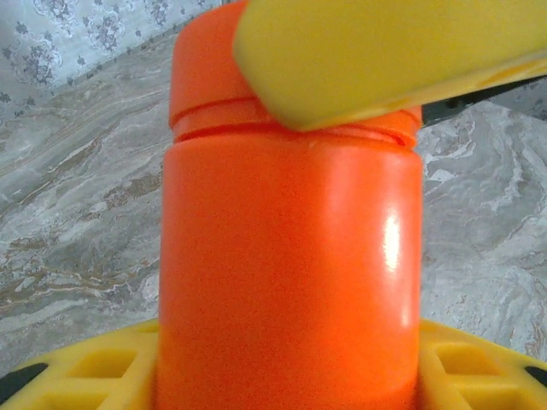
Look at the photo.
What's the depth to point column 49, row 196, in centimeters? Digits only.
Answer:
34.8
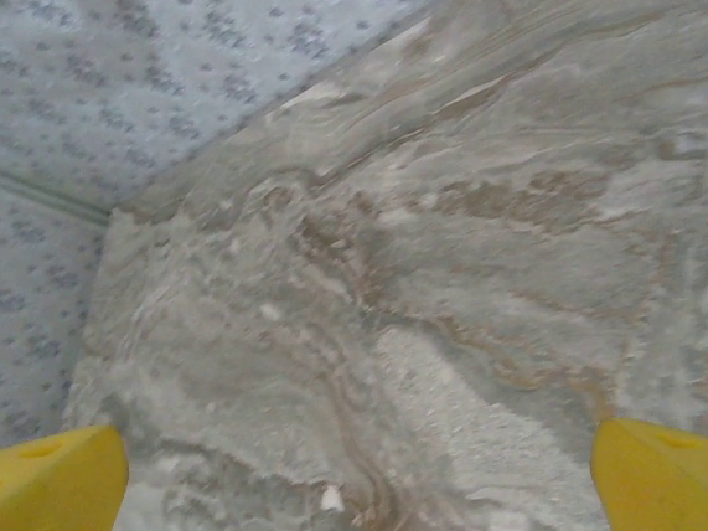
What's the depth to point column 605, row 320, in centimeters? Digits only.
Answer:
27.0
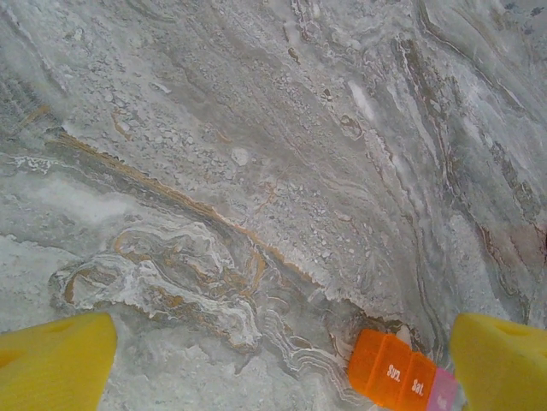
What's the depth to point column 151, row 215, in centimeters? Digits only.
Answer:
16.2
